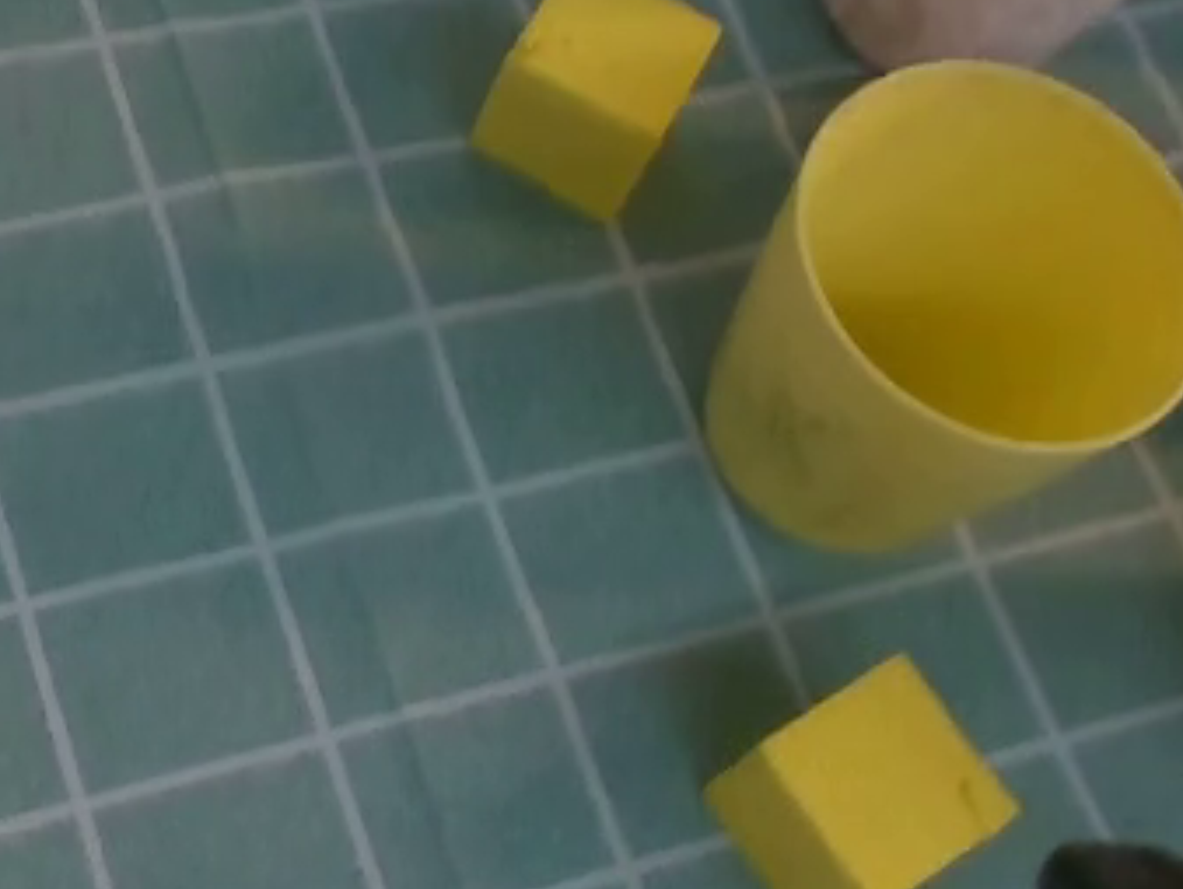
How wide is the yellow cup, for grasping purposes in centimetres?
7.4 cm

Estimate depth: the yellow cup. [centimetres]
43.7 cm

